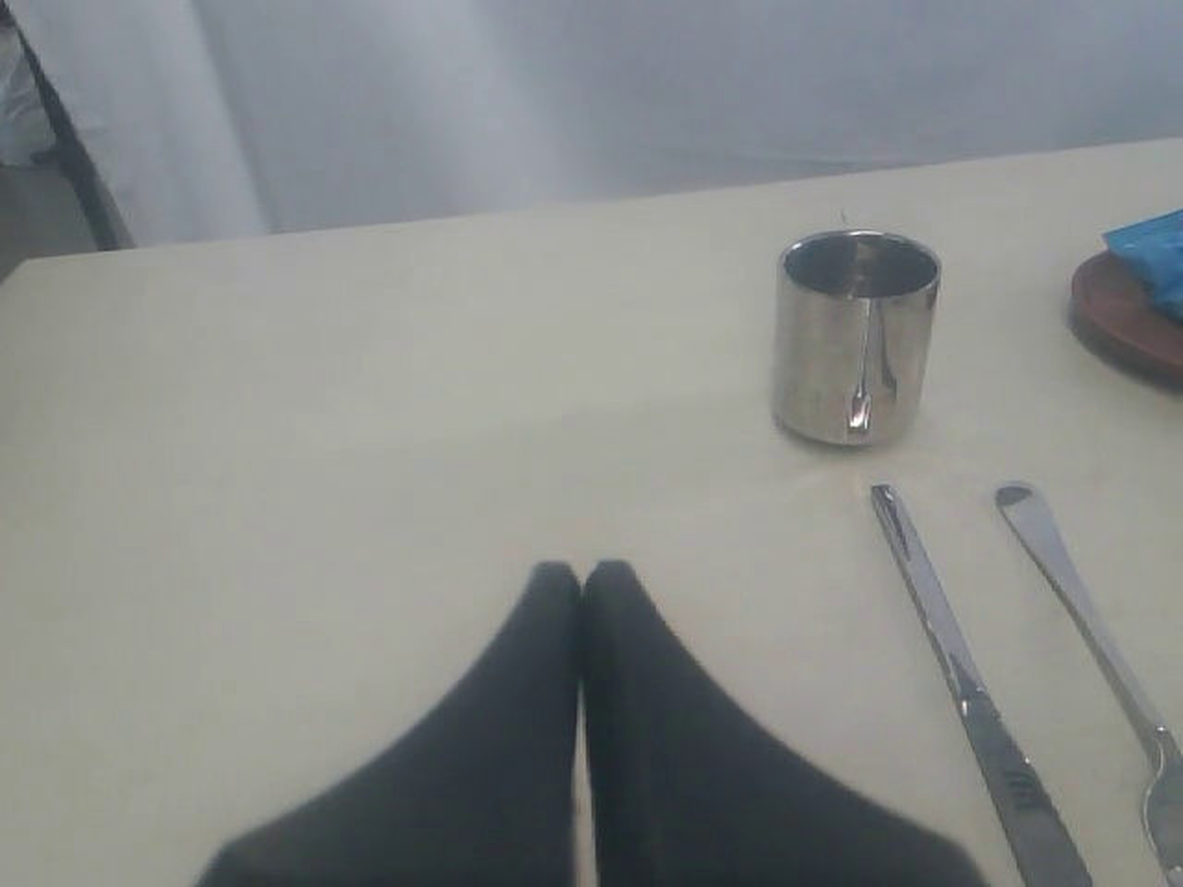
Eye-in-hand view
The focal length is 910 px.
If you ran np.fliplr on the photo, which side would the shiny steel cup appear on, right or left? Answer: left
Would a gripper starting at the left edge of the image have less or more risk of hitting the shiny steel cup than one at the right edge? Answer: less
